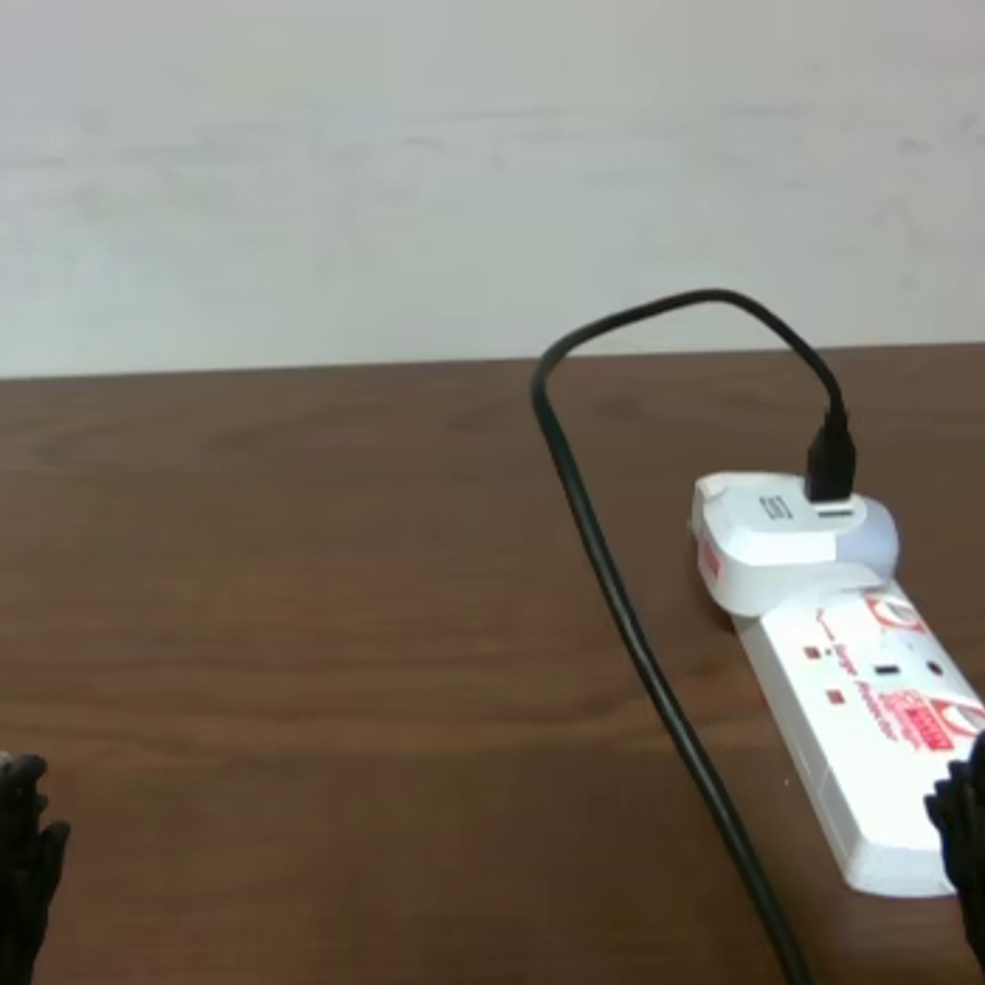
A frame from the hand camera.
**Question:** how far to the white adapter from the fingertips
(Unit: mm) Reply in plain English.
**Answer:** 247 mm away.

